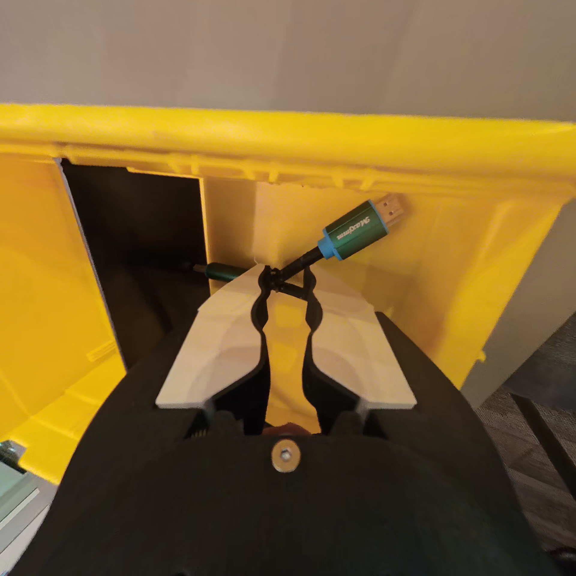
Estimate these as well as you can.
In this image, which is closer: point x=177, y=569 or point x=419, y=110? Point x=177, y=569
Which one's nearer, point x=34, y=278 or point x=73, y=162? Point x=73, y=162
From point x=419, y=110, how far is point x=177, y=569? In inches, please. Roughly 6.2 inches
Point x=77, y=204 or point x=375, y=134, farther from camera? Point x=77, y=204
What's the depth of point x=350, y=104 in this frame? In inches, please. Roughly 4.4 inches
